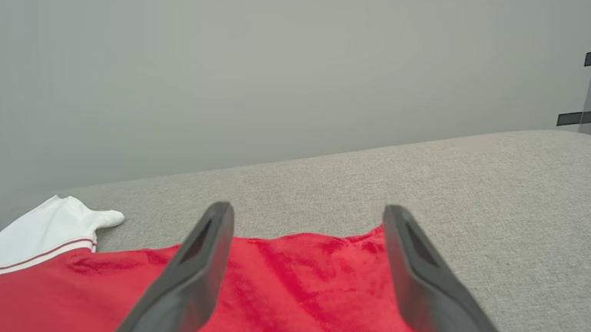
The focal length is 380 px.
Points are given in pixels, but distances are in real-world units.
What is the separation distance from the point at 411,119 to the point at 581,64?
254 millimetres

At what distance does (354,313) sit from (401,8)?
1.490 ft

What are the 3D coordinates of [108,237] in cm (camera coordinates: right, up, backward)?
(-17.7, -6.8, -35.4)

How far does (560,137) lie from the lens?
1.389ft

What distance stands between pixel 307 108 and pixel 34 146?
0.55 meters

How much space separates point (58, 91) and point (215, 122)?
28.5cm

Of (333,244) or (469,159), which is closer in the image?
(333,244)

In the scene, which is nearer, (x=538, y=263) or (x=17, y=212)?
(x=538, y=263)

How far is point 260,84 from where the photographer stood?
61.8 centimetres

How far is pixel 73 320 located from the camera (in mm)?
263

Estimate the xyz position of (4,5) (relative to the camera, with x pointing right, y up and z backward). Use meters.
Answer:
(-0.466, 0.258, -0.596)

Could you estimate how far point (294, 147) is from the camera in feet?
2.19

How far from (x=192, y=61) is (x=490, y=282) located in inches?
20.83

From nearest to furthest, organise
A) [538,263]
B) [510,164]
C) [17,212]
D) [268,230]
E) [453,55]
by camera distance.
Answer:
[538,263], [268,230], [510,164], [17,212], [453,55]

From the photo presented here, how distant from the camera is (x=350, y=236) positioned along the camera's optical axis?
0.992 feet

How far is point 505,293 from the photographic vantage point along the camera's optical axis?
234mm

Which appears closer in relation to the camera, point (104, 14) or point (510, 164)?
point (510, 164)

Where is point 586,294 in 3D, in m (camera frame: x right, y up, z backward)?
(0.180, -0.079, -0.227)

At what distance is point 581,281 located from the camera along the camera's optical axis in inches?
9.25

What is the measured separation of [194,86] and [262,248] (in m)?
0.42

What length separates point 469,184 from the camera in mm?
348

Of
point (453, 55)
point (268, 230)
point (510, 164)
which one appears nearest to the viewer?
point (268, 230)

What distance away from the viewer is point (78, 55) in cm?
62.6
